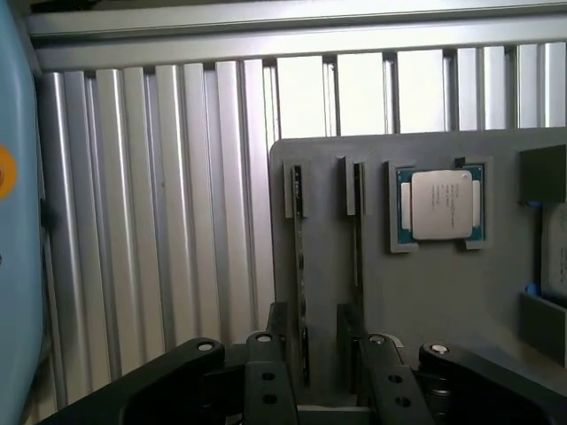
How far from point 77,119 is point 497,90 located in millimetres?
283

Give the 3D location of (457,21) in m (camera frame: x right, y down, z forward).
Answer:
(0.116, -0.129, 0.228)

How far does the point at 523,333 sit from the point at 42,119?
1.150 ft

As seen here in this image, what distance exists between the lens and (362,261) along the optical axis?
0.681ft

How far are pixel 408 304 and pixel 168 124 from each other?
0.200 metres

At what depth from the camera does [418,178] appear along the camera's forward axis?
0.695 feet

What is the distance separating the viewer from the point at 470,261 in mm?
228

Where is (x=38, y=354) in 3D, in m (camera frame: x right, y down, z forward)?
(-0.149, 0.084, 0.210)

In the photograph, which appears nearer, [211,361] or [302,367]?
[211,361]

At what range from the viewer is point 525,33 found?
0.745 ft

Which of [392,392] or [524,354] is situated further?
[524,354]

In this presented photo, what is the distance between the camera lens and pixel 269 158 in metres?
0.230

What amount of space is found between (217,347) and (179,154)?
0.163 meters

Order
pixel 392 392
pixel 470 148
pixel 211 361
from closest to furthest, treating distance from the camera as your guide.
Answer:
pixel 392 392 < pixel 211 361 < pixel 470 148

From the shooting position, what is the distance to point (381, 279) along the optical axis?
229mm

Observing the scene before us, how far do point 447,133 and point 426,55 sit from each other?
0.054 m

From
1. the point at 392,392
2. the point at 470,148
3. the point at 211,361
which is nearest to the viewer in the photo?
the point at 392,392

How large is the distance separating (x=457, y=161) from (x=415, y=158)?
26 mm

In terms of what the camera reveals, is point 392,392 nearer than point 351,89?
Yes

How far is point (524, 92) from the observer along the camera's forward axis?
22.9cm

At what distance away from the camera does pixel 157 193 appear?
238 millimetres

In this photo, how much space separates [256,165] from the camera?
23.4cm

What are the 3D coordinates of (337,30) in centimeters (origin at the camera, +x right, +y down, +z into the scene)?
(3.6, -12.4, 23.1)
